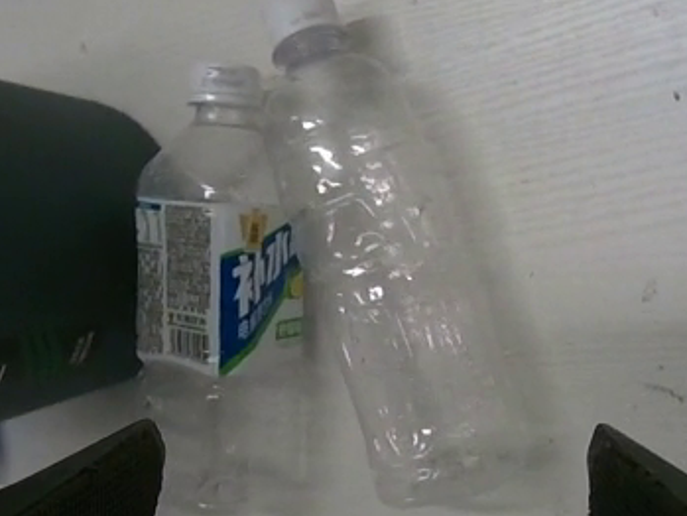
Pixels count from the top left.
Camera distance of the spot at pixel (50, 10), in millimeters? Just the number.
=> 455
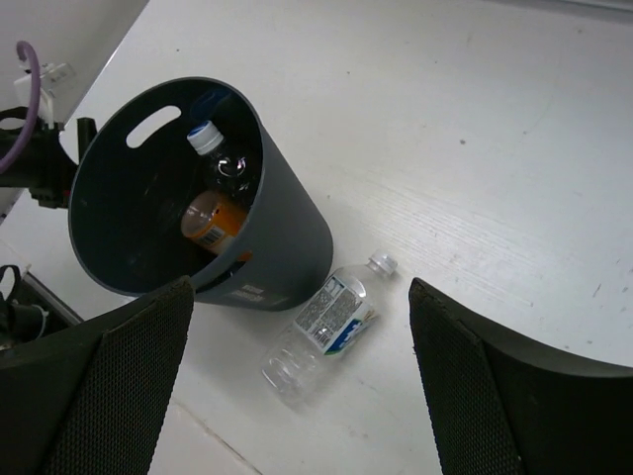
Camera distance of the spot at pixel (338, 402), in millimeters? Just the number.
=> 455
